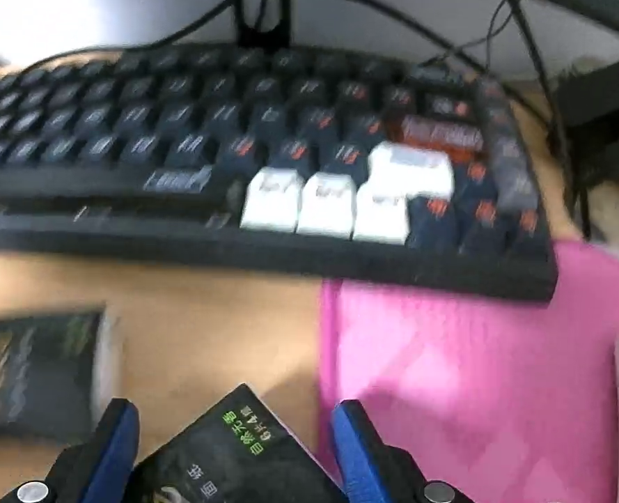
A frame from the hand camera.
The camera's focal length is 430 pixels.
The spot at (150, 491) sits nine centimetres from the camera.
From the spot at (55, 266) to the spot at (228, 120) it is nine centimetres.
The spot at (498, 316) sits fifteen centimetres from the camera.
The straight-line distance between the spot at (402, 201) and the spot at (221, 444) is ten centimetres.
